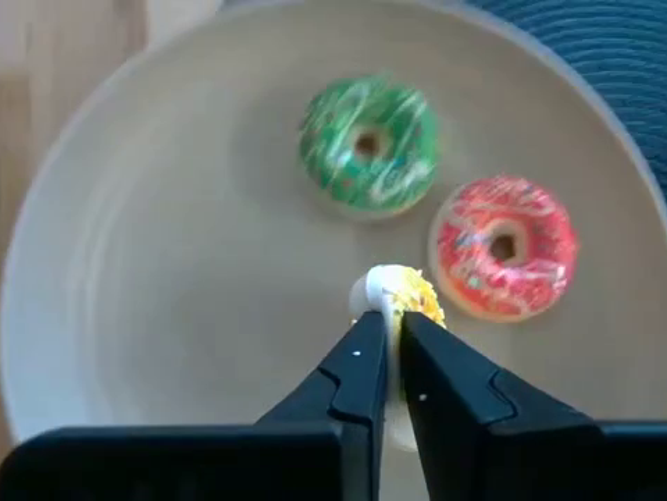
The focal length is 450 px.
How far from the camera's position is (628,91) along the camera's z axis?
0.178 meters

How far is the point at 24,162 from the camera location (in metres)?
0.170

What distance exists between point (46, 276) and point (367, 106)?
0.366 ft

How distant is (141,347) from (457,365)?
109 millimetres

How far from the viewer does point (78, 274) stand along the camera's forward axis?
14.2 centimetres

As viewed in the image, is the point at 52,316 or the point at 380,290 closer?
the point at 380,290

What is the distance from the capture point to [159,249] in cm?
15.2

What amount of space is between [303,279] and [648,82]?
0.162 metres

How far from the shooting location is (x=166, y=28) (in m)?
0.182

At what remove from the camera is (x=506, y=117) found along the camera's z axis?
0.526ft

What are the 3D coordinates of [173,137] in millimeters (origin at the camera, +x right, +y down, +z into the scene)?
(-53, -38, 152)

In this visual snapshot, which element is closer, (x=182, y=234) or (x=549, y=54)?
(x=182, y=234)

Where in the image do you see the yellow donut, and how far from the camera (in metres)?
(393, 291), 0.112 metres

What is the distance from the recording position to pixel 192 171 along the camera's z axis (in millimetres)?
156

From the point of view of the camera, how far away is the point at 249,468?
0.118ft

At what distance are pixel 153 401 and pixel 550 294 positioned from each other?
0.426 ft

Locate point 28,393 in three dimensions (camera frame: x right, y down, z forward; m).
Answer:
(-0.085, 0.040, 0.129)

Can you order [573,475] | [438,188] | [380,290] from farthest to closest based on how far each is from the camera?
[438,188] > [380,290] > [573,475]
